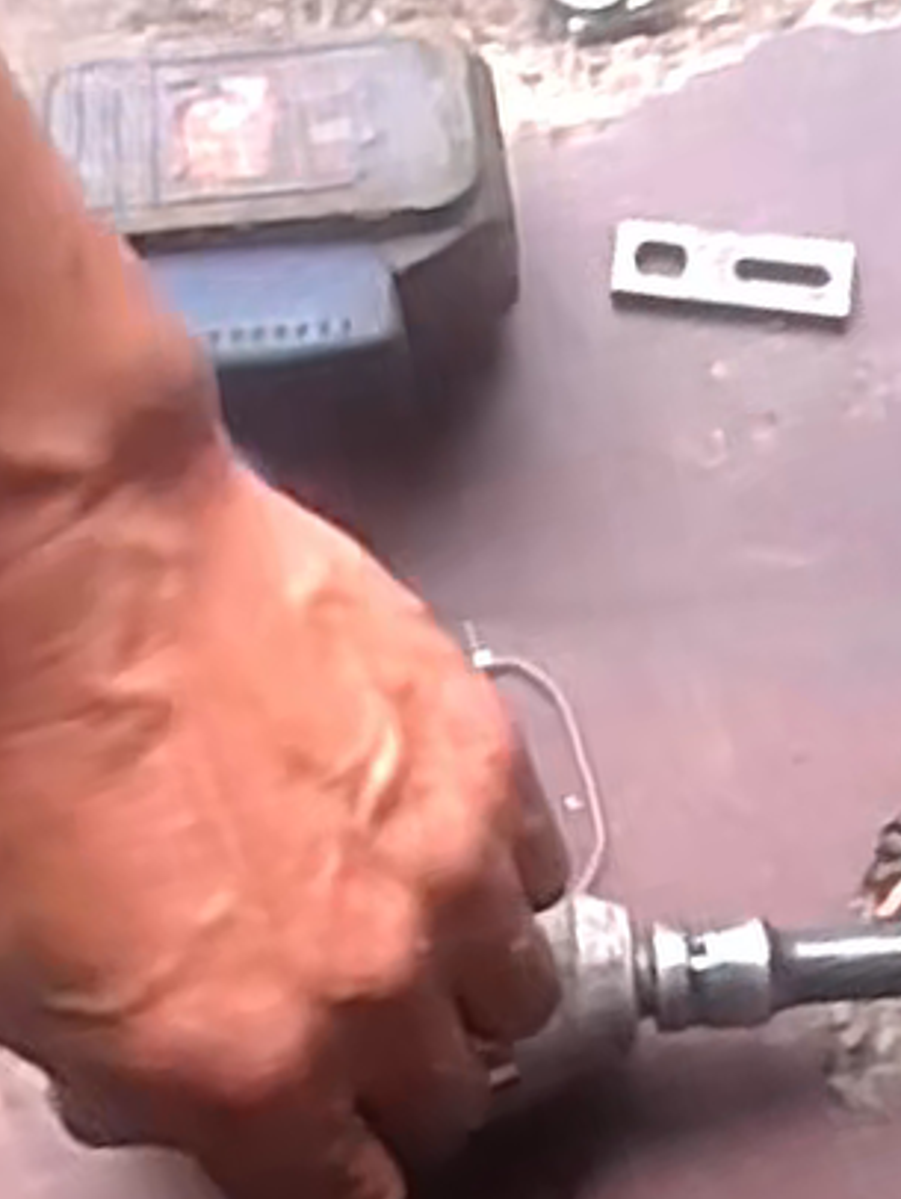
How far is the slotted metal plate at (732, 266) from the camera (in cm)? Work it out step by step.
Endpoints: (610, 260), (857, 284)
Real size ≈ 6.4 cm
Size in the image = √((857 - 610)² + (284 - 260)²) = 248 px
Focal length ≈ 2100 px
Depth = focal length × real size / size in the image = 2100 × 6.4 / 248 = 54.2 cm
